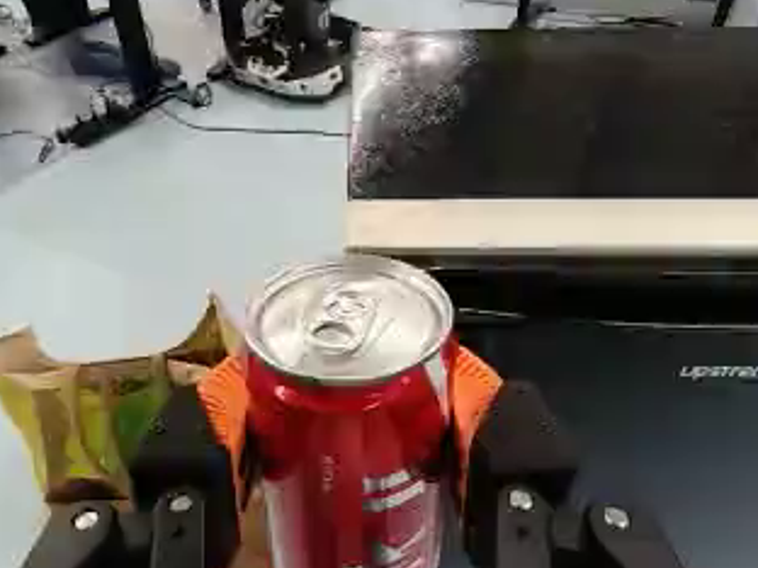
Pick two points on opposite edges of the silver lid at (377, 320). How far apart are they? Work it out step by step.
Actual size ≈ 4.9 cm
Endpoints: (249, 320), (450, 320)
Size in the image = 450 - 249 = 201 px
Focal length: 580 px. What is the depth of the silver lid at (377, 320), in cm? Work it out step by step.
Distance = focal length × actual size / size in the image = 580 × 4.9 / 201 = 14.1 cm
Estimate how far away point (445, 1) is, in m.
3.416
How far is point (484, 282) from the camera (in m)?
0.341
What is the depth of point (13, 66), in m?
2.722
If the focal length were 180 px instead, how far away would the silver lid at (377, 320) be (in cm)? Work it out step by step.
Distance = focal length × actual size / size in the image = 180 × 4.9 / 201 = 4.4 cm
